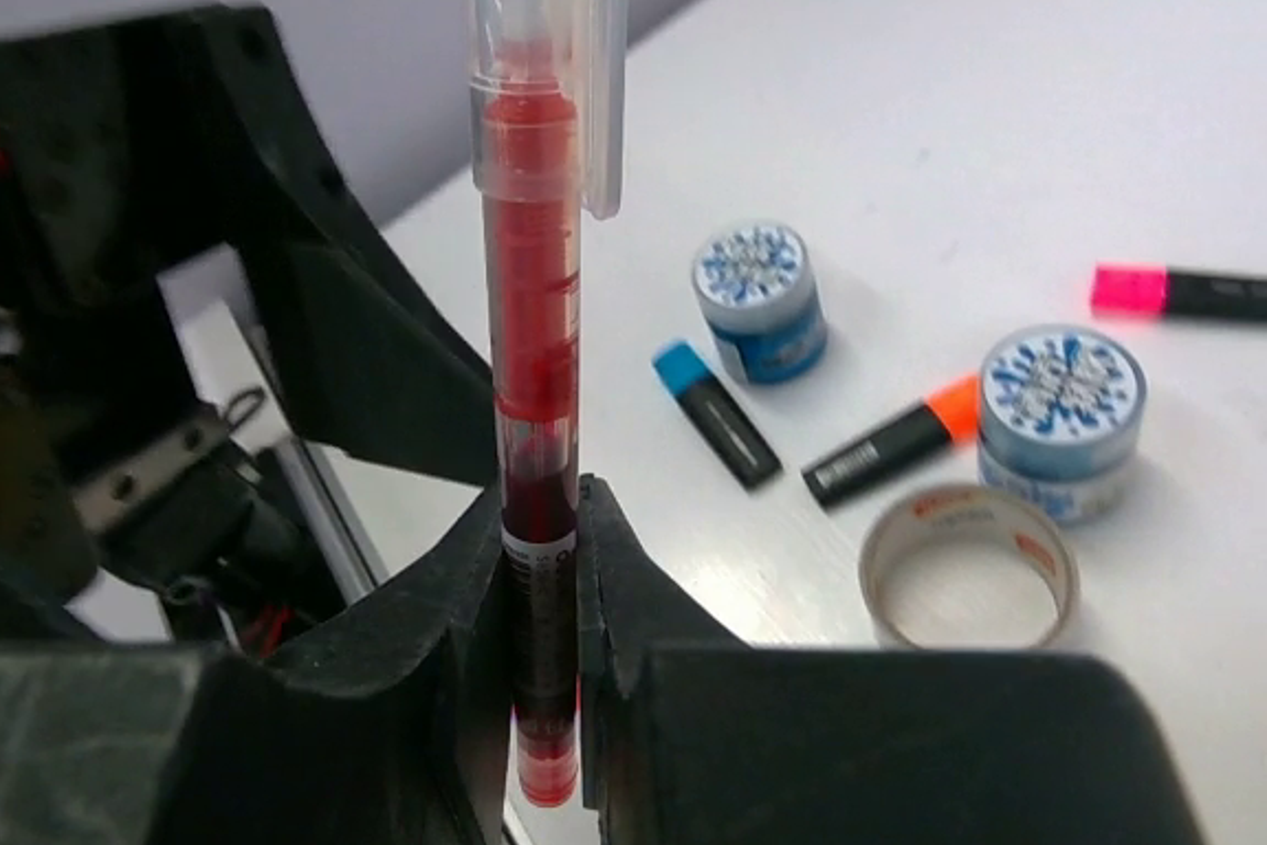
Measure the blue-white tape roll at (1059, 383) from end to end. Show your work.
Actual span ~ 8.0 cm
Endpoints: (1037, 506), (1077, 327)
Apparent span = sqrt((1077 - 1037)**2 + (506 - 327)**2) = 183 px
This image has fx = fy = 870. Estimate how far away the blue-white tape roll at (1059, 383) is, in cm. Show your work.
Distance from the camera = focal length * actual span / apparent span = 870 * 8.0 / 183 = 38.0 cm
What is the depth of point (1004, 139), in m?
0.545
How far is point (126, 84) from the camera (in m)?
0.165
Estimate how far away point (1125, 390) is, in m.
0.352
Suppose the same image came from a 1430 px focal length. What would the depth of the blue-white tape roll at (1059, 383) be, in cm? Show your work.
Distance from the camera = focal length * actual span / apparent span = 1430 * 8.0 / 183 = 62.5 cm
